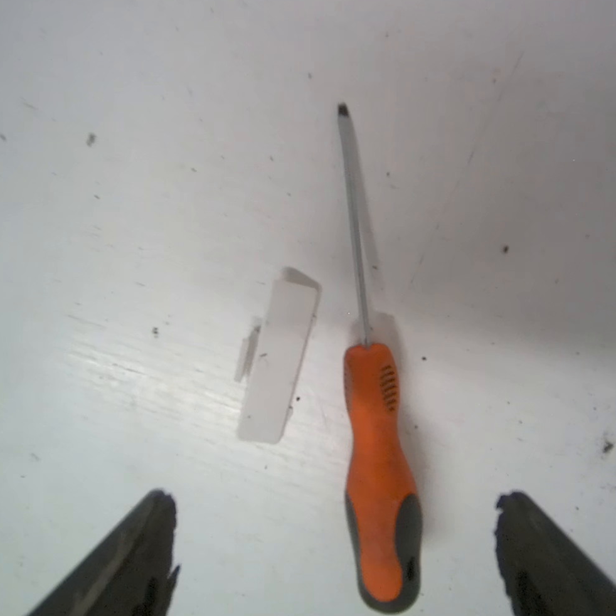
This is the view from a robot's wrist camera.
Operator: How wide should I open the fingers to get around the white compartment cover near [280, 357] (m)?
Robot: 0.023 m
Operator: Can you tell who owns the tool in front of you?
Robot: No, I can't tell who owns it from a photo.
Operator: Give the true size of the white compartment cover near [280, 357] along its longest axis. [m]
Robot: 0.064 m
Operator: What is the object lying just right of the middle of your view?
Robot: A screwdriver
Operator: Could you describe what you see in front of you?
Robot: A screwdriver with an orange and black handle lies on a scuffed, speckled white surface, its tip pointing away from me. To its left is a small white plastic piece with a tab on its side. Two dark gripper fingers show at the lower corners of the view.
